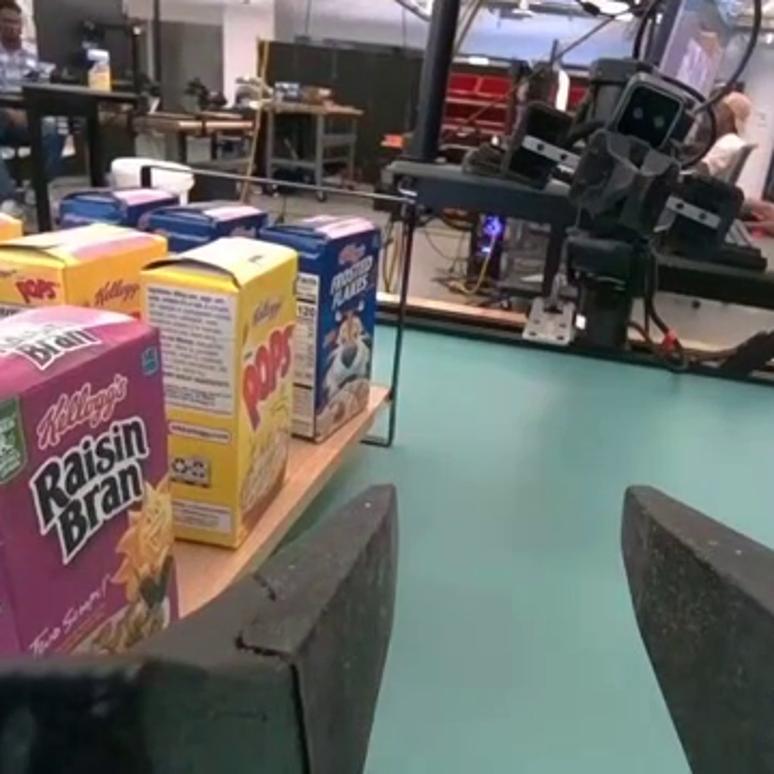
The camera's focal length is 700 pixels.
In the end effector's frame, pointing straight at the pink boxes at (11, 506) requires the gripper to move down.
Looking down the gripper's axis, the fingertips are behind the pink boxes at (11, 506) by 4.5 centimetres.
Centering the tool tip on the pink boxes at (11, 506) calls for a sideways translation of 11.1 centimetres left.
